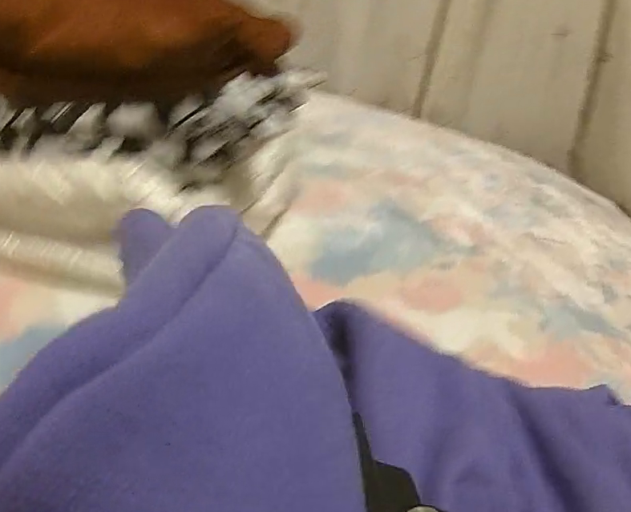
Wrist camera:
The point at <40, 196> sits 31.0 centimetres from the camera.
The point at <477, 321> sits 44.8 centimetres from the camera.
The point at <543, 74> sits 130.0 centimetres from the camera.
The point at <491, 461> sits 21.8 centimetres from the camera.
